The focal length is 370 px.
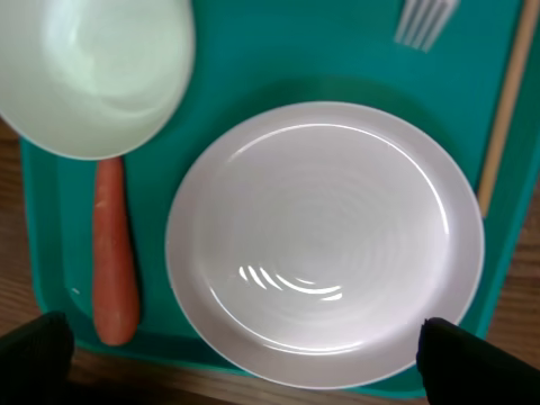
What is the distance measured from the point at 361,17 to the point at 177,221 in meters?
0.16

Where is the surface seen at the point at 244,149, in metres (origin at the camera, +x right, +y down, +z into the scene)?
(-0.015, -0.032, 0.216)

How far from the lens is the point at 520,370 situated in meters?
0.07

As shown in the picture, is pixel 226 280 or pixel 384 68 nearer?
pixel 384 68

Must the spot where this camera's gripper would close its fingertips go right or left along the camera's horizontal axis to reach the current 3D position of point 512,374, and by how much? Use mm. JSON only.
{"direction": "right", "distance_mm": 51}

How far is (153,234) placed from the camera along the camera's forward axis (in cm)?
24.5

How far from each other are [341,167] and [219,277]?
0.11 m

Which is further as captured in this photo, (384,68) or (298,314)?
(298,314)

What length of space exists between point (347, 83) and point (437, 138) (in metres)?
0.06

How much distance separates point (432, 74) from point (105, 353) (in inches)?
11.85

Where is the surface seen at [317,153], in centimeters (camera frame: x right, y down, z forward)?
(2.8, -2.9, 21.8)

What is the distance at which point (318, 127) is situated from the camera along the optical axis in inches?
8.28

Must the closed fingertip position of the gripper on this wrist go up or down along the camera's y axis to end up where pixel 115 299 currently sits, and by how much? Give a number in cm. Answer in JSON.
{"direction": "down", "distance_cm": 2.9}

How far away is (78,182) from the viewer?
238 millimetres

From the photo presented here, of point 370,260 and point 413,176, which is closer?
point 413,176

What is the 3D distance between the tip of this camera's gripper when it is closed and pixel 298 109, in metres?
0.14

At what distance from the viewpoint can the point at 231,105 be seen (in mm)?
218

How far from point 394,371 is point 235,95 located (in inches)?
7.91

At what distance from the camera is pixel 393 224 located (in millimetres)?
230

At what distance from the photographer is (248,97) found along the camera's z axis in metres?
0.22

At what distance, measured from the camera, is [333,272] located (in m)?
0.24

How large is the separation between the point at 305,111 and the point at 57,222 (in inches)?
7.24

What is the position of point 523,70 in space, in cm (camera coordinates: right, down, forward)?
(13.5, -7.0, 20.2)

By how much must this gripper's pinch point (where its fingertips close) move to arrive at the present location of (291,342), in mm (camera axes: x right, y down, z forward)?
(22, 65, 163)

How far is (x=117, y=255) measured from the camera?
0.23 metres
